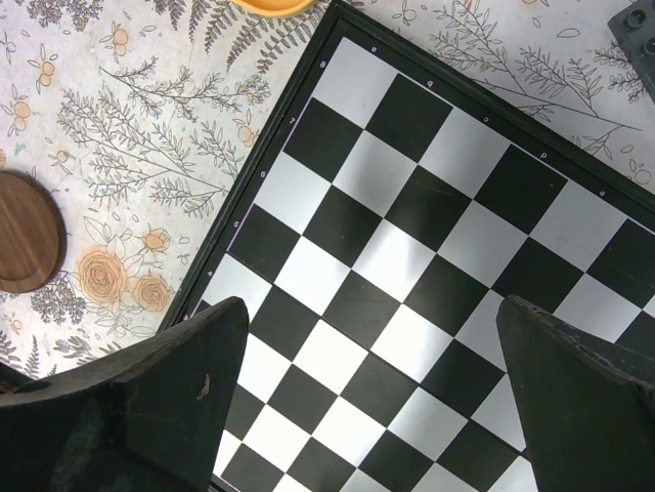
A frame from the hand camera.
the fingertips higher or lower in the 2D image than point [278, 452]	higher
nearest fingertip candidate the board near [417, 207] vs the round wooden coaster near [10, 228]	board
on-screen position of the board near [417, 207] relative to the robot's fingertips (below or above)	above
